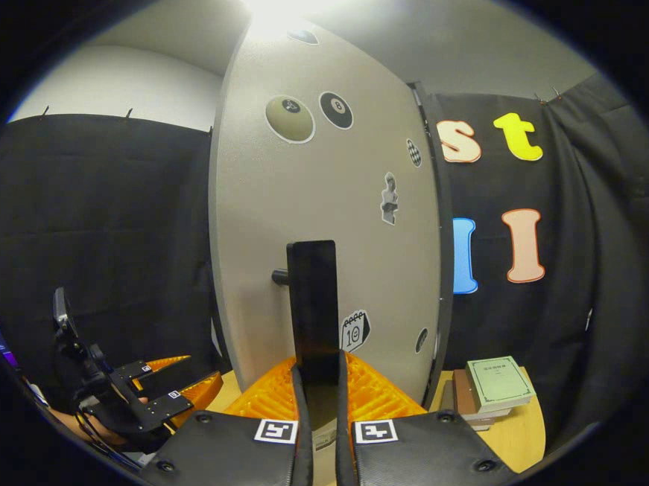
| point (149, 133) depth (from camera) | 0.701 m |
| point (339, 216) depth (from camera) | 0.185 m |
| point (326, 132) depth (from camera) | 0.181 m |
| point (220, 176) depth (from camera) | 0.117 m |
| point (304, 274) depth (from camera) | 0.114 m |
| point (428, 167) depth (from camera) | 0.340 m |
